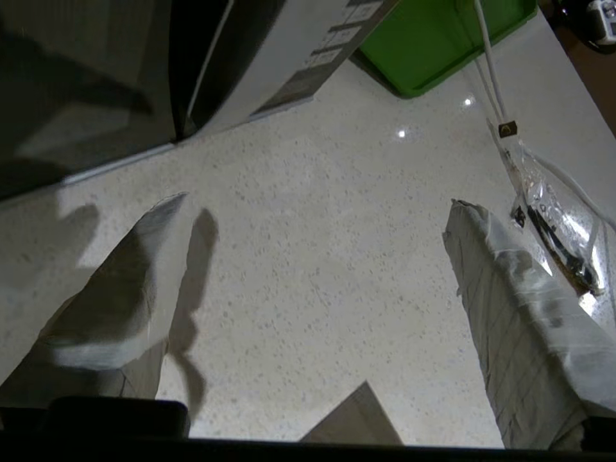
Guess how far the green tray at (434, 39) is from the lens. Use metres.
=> 0.47
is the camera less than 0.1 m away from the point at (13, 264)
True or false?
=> false
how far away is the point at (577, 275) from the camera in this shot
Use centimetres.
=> 48
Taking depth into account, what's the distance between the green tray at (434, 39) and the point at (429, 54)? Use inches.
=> 1
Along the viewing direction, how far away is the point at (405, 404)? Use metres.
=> 0.32
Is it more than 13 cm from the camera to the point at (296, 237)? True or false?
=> true
